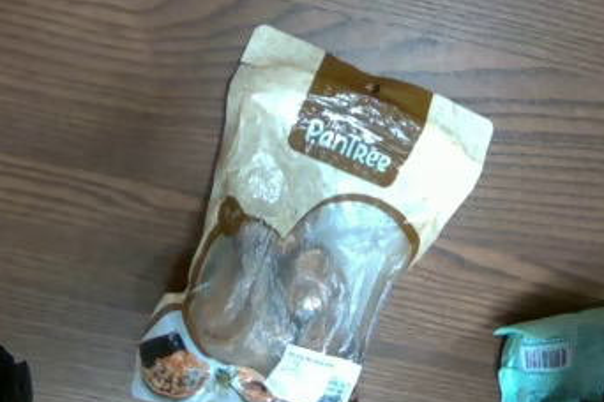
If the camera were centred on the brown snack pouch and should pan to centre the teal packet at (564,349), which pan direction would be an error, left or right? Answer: left
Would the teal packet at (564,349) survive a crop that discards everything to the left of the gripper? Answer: yes
